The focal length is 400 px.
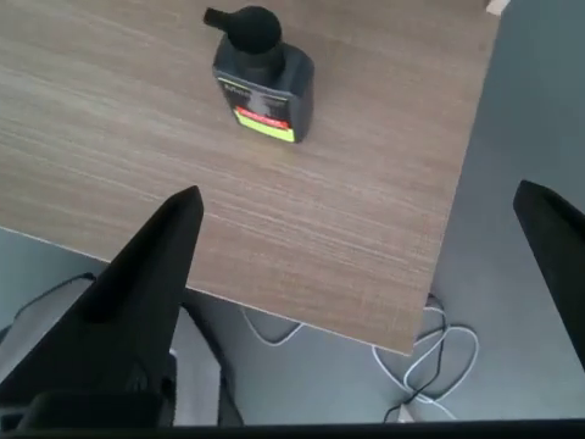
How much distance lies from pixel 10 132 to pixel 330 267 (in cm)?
30.4

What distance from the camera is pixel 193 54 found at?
0.37m

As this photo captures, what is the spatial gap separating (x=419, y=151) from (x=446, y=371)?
0.87 meters

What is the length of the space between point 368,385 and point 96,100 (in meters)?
0.95

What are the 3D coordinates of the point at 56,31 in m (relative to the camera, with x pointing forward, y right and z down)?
(0.381, -0.217, -0.174)

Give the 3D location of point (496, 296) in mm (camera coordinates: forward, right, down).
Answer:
(1046, 561, 212)

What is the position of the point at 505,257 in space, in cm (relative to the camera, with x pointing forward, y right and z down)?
(106.0, 59.3, 10.6)

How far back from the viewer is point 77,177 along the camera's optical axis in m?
0.36

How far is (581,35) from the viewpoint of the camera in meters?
1.12

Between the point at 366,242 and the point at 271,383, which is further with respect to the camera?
the point at 271,383

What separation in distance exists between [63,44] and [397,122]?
0.32 metres

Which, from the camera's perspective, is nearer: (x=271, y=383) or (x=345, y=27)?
(x=345, y=27)

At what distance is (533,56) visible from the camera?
3.669 ft

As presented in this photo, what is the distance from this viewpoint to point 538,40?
3.682 feet

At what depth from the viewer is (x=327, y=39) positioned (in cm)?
37.1

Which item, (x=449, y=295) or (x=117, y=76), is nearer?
(x=117, y=76)

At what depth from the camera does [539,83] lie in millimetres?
1109

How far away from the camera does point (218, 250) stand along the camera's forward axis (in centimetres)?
34.3

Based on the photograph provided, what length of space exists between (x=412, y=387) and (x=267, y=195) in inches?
34.55

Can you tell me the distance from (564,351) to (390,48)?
1.07 meters

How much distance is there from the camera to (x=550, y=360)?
102.5 cm
